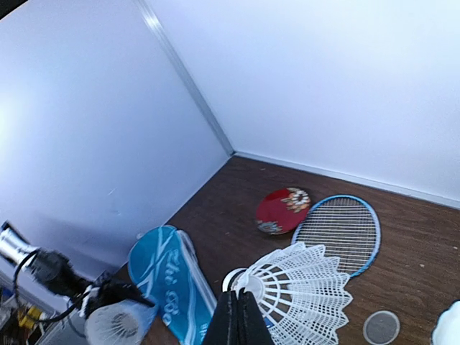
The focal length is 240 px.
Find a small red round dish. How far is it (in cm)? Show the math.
Pixel: (284, 208)
Endpoints: (256, 218), (310, 203)
Size in pixels = √((310 - 256)² + (218 - 203)²) = 56 px
True size ≈ 15.3 cm
Distance = focal length · true size / size in pixels = 240 · 15.3 / 56 = 65.6 cm
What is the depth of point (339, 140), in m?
0.593
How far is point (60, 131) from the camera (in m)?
0.634
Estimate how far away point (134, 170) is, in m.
0.822
